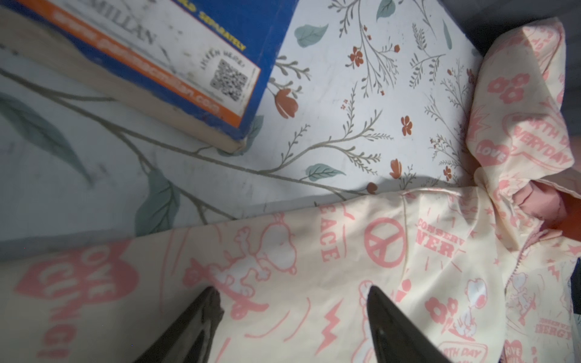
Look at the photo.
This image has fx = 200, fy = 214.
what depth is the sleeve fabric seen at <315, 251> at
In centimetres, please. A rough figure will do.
approximately 12 cm
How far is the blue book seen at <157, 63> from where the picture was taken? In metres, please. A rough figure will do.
approximately 0.07 m
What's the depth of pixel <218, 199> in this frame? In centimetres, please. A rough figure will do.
approximately 10 cm
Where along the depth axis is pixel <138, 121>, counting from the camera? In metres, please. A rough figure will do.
approximately 0.09 m
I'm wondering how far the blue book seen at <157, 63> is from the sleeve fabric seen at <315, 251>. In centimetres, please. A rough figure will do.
approximately 11 cm
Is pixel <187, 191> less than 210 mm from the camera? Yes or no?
yes
